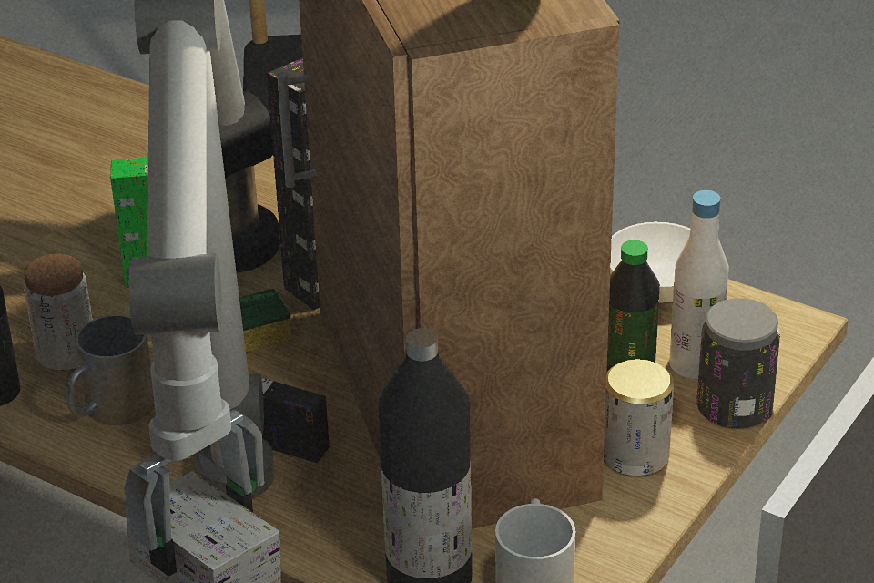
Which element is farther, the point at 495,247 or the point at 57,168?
the point at 57,168

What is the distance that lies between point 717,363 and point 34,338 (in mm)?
788

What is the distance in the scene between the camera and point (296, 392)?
2.245 m

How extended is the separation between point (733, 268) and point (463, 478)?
2.061 meters

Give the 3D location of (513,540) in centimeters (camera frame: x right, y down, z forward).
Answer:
(7.7, 25.2, 208.3)

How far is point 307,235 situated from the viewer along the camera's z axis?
7.947 feet

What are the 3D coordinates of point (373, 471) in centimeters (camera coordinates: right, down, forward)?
(-6.9, 19.7, 225.1)

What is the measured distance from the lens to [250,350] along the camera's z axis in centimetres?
242.3

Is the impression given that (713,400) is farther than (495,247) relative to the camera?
Yes

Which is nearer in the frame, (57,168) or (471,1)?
(471,1)

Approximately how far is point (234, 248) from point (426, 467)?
0.649 metres

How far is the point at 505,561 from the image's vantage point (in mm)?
2024

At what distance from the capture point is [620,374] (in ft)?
7.226

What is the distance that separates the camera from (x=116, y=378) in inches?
89.86

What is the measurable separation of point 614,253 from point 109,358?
0.640m

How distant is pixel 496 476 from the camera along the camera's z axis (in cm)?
214.2

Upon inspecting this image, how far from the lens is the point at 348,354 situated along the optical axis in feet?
7.660
